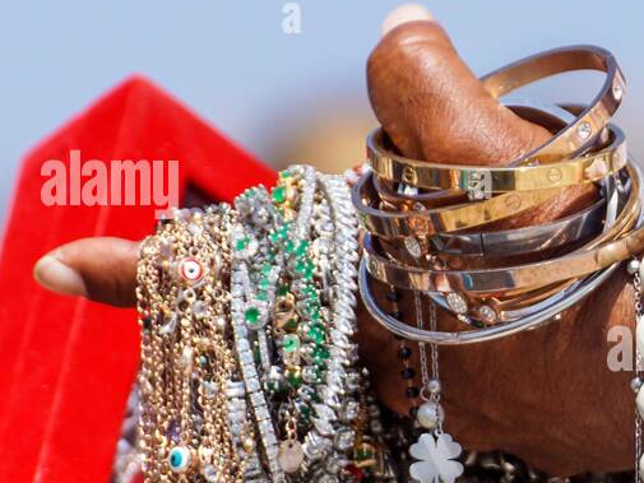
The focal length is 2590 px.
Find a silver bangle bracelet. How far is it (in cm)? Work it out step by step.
Pixel: (482, 330)
Endpoints: (376, 320), (605, 281)
Apparent size = √((605 - 376)² + (320 - 281)²) = 232 px
True size ≈ 5.8 cm
Depth = focal length · true size / apparent size = 2590 · 5.8 / 232 = 64.8 cm
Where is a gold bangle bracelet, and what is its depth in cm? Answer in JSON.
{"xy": [528, 273], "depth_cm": 63.6}
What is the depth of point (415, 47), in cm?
67.1
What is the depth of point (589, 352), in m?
0.65
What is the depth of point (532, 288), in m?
0.64
